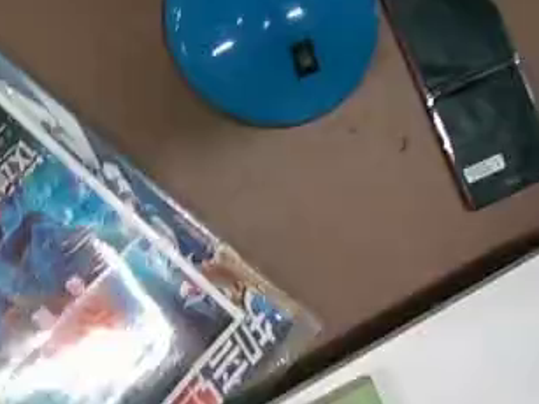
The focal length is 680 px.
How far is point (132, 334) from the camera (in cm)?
42.0
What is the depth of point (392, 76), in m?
0.462
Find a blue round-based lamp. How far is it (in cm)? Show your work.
Pixel: (269, 18)
Edge pixels: (164, 0), (376, 0)
Apparent size = 376 - 164 = 212 px
Actual size: about 13.8 cm
Distance from the camera = focal length * actual size / apparent size = 680 * 13.8 / 212 = 44.3 cm
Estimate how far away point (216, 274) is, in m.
0.439
